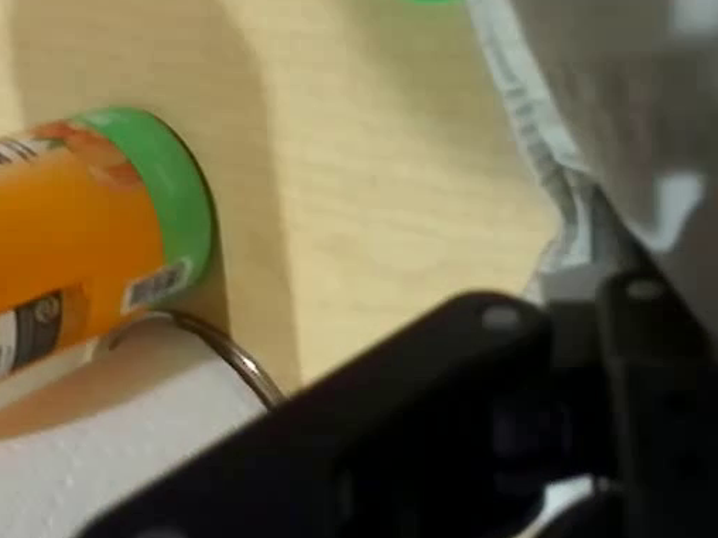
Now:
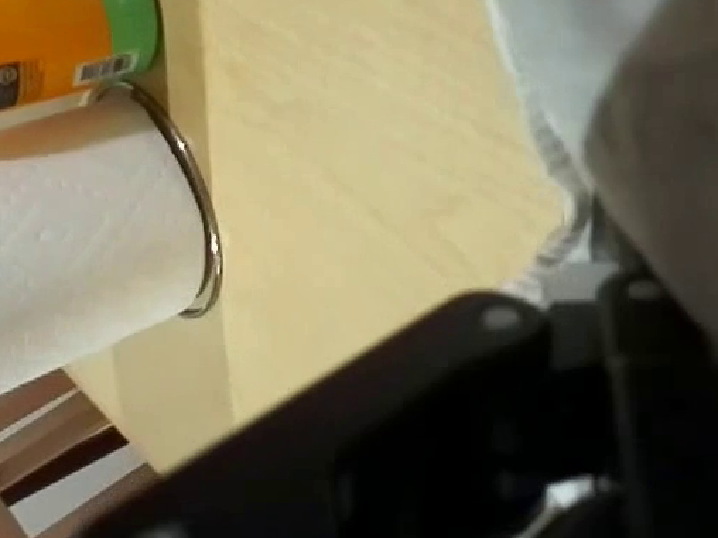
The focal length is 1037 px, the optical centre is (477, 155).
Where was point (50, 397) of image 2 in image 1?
out of view
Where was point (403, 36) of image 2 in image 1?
hidden
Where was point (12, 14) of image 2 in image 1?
[47, 226]
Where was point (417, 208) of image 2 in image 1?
hidden
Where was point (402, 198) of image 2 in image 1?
hidden
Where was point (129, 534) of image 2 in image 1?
on the gripper
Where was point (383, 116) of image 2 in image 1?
hidden
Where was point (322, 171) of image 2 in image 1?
hidden
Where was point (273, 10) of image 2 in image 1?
[402, 149]
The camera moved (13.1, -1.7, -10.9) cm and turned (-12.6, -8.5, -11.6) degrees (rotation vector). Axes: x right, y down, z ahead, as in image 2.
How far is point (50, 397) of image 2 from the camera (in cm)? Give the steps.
Same point in image 1: out of view, so can't triangulate
Depth: about 104.3 cm
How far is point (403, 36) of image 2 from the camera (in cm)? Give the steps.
Same point in image 1: hidden, so can't triangulate
Depth: about 41.6 cm
